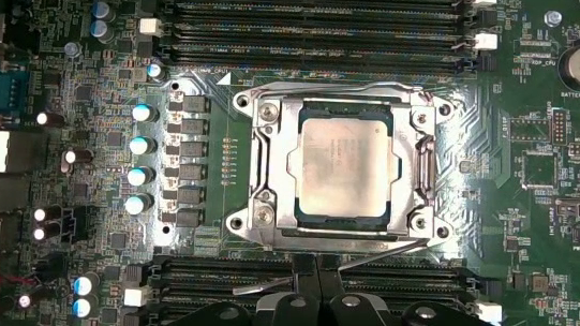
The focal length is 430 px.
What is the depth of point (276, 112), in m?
0.191
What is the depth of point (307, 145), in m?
0.190
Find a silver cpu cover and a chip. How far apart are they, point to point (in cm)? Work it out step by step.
Silver cpu cover: pixel (341, 177), depth ≈ 18.8 cm
Chip: pixel (117, 239), depth ≈ 19.2 cm
Difference in the image plane ≈ 10.5 cm
Depth difference = 19.2 - 18.8 = 0.4 cm
Total distance = √(difference in the image plane² + depth difference²) = √(10.5² + 0.4²) = 10.5 cm
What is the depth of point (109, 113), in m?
0.198
